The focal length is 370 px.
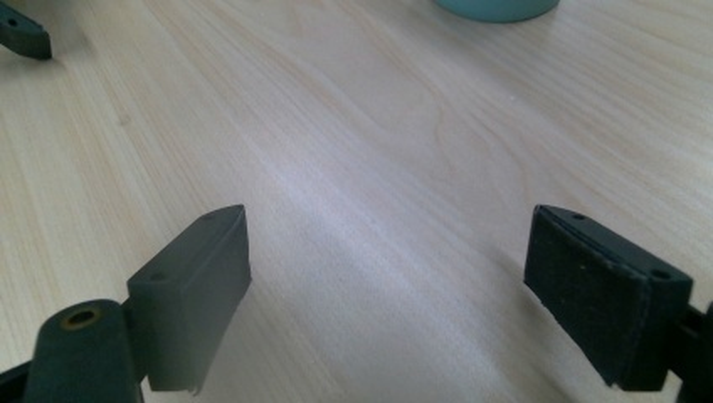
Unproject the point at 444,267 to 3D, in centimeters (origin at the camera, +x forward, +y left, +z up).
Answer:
(11.4, -2.8, -2.1)

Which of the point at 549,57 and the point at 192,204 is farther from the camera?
the point at 549,57

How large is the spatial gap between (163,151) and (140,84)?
46mm

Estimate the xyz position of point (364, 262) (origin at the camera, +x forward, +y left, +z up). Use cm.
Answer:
(11.7, -0.3, -2.0)

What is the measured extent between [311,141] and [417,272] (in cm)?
6.5

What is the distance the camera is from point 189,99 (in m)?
0.16

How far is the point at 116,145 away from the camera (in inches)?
5.86

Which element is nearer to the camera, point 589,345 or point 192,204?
point 589,345

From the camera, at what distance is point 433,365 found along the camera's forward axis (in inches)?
3.96

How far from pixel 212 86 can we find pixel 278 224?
79mm

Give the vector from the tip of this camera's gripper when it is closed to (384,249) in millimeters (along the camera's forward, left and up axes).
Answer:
(6, 0, -9)

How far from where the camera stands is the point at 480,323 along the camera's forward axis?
0.345ft

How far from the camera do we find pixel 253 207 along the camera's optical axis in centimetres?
13.0

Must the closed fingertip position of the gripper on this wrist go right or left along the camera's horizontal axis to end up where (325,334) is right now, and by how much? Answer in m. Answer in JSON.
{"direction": "left", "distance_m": 0.018}

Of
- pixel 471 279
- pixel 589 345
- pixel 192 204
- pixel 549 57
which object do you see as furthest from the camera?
pixel 549 57

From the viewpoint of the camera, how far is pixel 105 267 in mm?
122

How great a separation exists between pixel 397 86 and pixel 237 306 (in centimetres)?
10.6

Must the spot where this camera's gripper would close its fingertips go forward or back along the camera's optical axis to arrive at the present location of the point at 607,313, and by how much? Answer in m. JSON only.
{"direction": "back", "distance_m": 0.046}

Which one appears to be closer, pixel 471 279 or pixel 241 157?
pixel 471 279

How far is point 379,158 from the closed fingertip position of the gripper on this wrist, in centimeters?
3.3

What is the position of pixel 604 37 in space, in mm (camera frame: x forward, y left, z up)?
(160, -110, 72)

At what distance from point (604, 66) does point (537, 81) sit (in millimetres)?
30

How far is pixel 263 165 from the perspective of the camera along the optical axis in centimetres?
13.8

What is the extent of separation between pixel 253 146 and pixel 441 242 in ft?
0.26

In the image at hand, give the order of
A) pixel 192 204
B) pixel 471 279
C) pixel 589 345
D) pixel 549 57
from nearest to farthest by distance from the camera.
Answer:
pixel 589 345
pixel 471 279
pixel 192 204
pixel 549 57

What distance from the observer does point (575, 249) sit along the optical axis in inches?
2.90

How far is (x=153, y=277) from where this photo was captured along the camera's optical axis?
0.06 m
